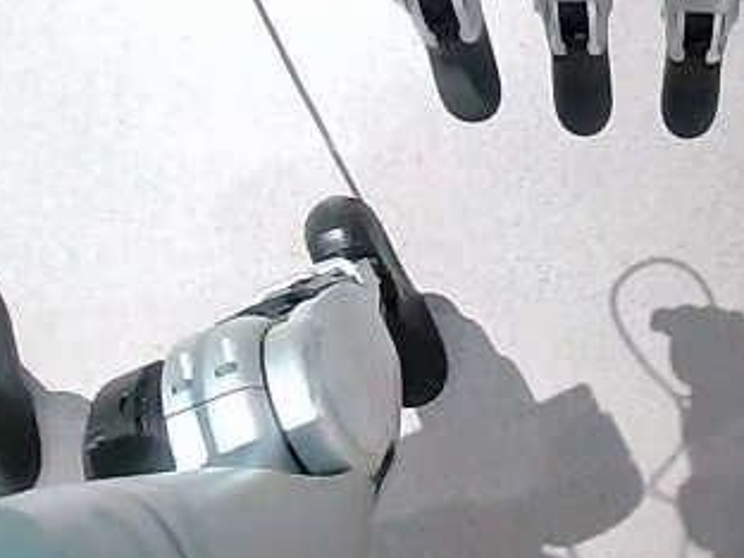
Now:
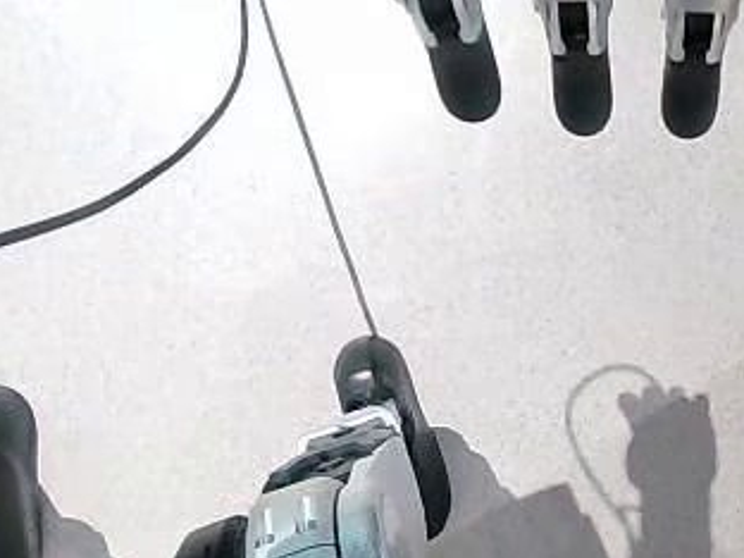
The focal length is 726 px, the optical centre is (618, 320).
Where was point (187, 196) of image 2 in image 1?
[120, 53]
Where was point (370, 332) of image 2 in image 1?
[347, 195]
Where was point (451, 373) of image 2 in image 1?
[430, 231]
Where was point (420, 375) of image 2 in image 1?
[398, 236]
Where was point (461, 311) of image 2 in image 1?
[432, 164]
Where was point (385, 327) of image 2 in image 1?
[353, 186]
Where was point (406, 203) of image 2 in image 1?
[358, 46]
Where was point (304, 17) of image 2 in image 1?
out of view
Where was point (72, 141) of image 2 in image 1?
out of view
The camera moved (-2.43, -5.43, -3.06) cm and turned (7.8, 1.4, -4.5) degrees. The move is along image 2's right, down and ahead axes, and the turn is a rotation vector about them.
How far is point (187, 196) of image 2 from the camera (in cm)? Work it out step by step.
In image 1: (120, 53)
Lens distortion: too large to triangulate
Depth ≈ 63.8 cm
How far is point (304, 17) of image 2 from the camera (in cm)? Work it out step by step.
In image 1: out of view, so can't triangulate
Depth ≈ 64.5 cm
